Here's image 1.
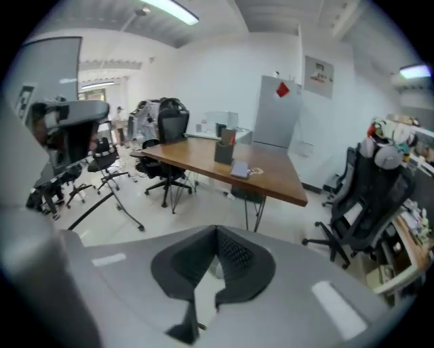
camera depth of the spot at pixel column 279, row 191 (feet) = 1.2
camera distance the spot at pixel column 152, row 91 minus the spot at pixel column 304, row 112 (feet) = 3.4
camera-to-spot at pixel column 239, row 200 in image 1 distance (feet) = 4.4
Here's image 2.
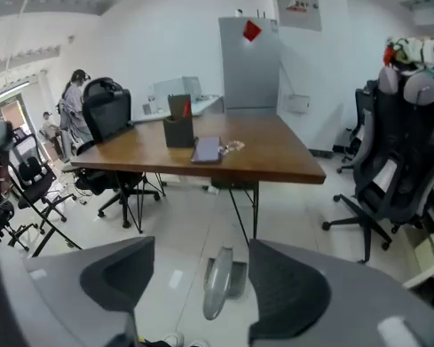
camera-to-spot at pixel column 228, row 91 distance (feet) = 3.7
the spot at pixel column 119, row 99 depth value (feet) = 2.3
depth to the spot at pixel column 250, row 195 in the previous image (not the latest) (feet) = 4.2
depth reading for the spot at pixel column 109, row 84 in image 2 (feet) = 2.0
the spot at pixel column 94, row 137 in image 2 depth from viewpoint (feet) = 1.9
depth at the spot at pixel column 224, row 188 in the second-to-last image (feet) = 5.0
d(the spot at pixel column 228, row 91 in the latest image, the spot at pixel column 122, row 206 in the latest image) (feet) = 4.6
